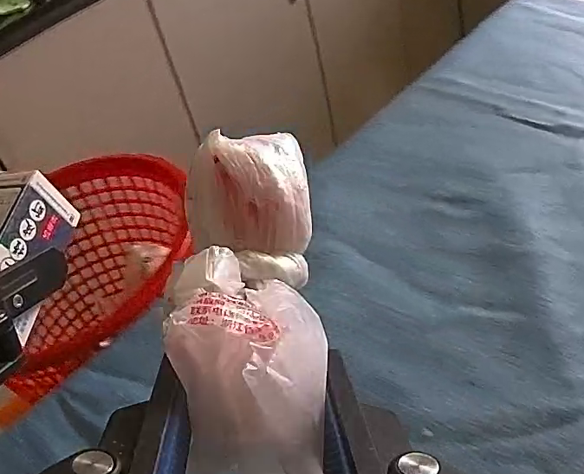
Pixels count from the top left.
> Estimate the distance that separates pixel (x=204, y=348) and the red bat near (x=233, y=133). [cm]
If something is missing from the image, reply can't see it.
can't see it
> What's the camera depth reading for pixel (x=538, y=29) in cm?
43.7 centimetres.
> Depth estimate for pixel (x=366, y=102), please. [cm]
143.9 centimetres.
